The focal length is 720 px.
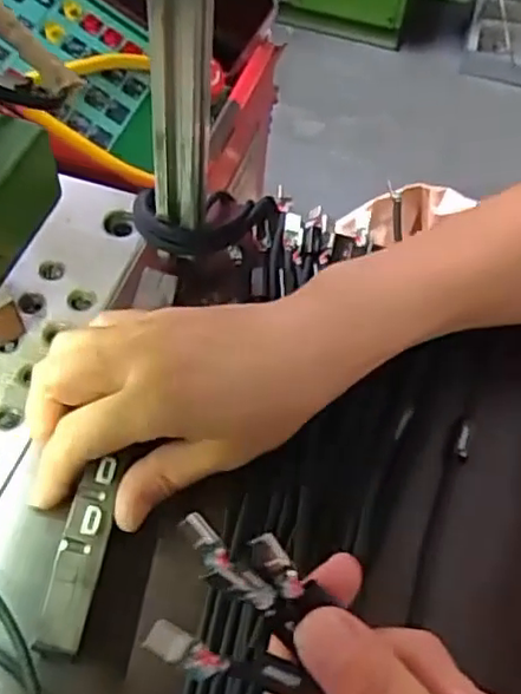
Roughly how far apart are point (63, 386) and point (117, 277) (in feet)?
0.338

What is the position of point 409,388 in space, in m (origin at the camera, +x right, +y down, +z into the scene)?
(0.066, 0.019, 0.330)

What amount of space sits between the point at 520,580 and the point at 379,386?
100mm

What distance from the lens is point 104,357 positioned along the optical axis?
288 millimetres

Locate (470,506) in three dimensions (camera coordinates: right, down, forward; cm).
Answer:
(9.2, 7.0, 32.7)

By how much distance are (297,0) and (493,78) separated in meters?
0.580

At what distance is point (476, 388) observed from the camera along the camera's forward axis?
33.9 centimetres

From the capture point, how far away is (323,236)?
389 mm

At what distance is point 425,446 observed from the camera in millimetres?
330

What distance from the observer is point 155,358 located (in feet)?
0.930

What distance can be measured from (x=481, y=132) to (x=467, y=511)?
147.5cm

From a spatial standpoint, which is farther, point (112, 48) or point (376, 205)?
point (376, 205)

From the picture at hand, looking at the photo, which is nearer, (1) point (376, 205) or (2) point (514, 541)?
(2) point (514, 541)

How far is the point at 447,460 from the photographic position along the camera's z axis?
332 mm

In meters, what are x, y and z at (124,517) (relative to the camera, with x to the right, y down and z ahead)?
(-0.054, 0.068, 0.285)

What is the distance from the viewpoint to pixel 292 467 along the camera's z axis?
312 millimetres

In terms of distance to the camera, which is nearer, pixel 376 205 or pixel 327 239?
pixel 327 239

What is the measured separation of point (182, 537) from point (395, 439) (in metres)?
0.103

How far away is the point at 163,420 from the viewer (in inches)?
11.00

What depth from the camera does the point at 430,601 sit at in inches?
12.26

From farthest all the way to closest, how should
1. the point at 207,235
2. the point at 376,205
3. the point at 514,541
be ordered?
the point at 376,205
the point at 207,235
the point at 514,541

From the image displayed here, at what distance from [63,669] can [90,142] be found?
0.331 m

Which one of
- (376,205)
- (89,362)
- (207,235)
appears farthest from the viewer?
(376,205)
